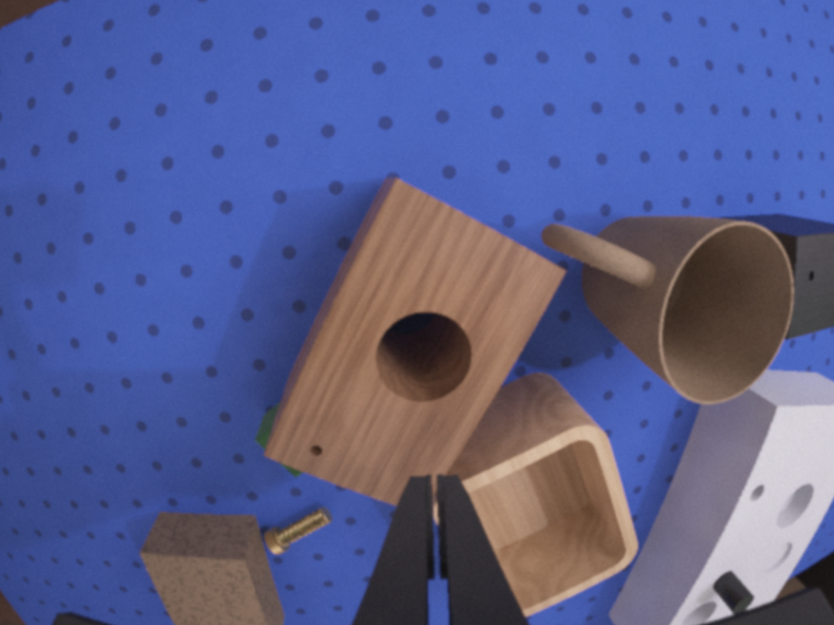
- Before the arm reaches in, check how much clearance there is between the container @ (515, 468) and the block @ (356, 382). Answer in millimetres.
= 10
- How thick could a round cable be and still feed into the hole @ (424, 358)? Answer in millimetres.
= 31
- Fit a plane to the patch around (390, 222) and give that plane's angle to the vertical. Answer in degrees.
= 90
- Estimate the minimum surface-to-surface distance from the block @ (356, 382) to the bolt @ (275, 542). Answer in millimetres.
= 62
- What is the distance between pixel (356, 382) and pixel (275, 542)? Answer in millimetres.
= 146
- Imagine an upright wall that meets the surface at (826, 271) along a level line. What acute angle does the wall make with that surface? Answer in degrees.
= 90
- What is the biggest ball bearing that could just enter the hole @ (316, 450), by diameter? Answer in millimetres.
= 4
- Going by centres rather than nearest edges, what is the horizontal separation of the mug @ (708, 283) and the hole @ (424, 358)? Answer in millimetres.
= 118
